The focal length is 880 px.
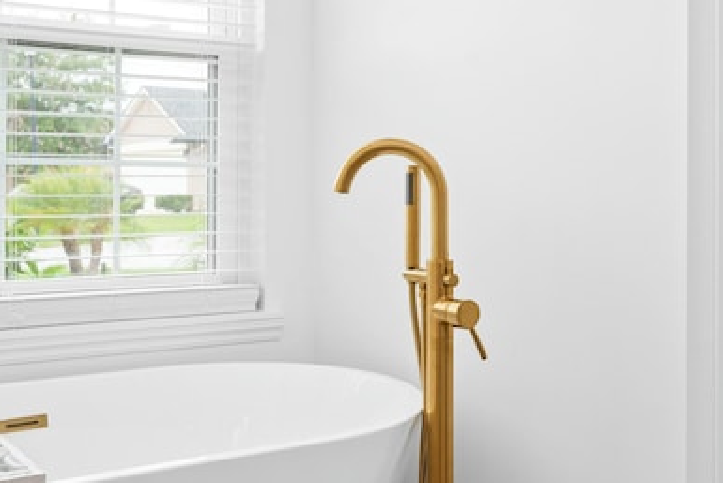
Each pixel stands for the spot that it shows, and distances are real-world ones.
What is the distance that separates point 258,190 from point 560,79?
1.05 metres

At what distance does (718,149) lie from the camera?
149 centimetres

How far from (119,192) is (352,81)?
28.2 inches

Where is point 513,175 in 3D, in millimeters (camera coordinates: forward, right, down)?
(1920, 330, -144)

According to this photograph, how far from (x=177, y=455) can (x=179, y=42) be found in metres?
1.13

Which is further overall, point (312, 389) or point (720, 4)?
point (312, 389)

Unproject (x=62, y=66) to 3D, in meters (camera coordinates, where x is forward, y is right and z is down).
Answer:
(2.32, -0.80, -0.47)

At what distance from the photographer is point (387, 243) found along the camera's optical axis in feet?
7.54

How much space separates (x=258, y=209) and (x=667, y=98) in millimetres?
1297

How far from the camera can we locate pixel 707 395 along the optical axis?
1526 mm

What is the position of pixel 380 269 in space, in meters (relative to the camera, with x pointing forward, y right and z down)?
(2.33, 0.05, 0.07)

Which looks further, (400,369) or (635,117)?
(400,369)

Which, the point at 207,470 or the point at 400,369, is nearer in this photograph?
the point at 207,470

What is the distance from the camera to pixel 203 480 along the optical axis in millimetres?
1527

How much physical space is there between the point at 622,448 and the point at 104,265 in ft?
4.76

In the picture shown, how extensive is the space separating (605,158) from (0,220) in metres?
1.49

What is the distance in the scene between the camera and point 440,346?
1.74 m

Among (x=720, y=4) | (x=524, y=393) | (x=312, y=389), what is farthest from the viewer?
(x=312, y=389)

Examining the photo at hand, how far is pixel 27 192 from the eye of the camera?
2.27 m

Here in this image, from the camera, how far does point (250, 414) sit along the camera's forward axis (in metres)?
2.27

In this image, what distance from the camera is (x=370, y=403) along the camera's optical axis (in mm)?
2153

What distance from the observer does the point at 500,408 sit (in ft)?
6.42

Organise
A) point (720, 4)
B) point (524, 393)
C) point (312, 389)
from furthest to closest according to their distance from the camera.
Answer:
point (312, 389) > point (524, 393) > point (720, 4)
